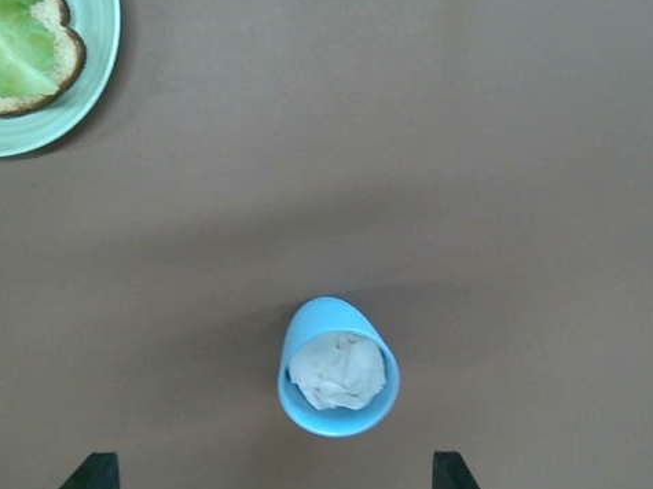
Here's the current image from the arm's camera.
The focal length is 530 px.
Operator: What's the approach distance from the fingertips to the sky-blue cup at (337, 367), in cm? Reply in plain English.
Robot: Moving straight along its axis, the tool tip reaches the level of the sky-blue cup at (337, 367) after 21.3cm.
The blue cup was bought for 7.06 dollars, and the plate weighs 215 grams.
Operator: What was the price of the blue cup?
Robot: 7.06 dollars
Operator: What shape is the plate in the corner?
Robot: Round, partly out of view
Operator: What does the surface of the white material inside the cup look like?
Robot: It looks crumpled, with uneven folds and creases.
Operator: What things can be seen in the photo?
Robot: There is a blue cup with crumpled white material in it, part of a light green plate with bread and a lettuce-like leaf on it, a plain brownish-grey surface, and two dark gripper tips at the bottom edge.
